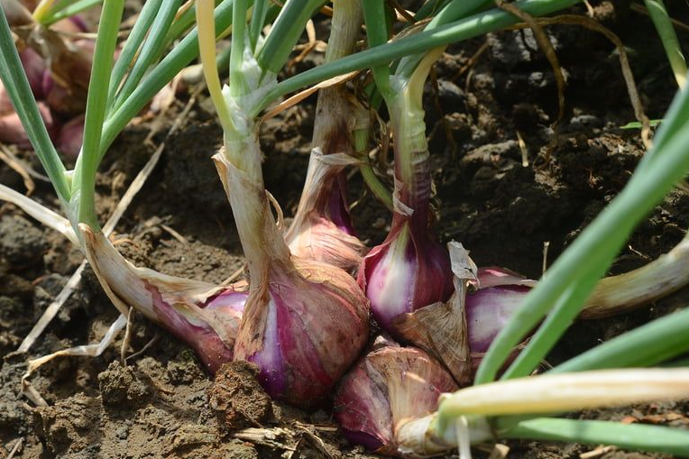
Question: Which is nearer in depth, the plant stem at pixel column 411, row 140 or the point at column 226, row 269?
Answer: The plant stem at pixel column 411, row 140.

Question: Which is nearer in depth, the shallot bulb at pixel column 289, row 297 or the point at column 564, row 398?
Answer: The point at column 564, row 398.

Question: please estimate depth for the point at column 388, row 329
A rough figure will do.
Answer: 33 cm.

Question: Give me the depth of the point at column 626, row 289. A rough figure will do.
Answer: 30 cm.

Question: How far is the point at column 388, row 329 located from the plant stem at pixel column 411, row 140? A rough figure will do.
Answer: 5 cm.

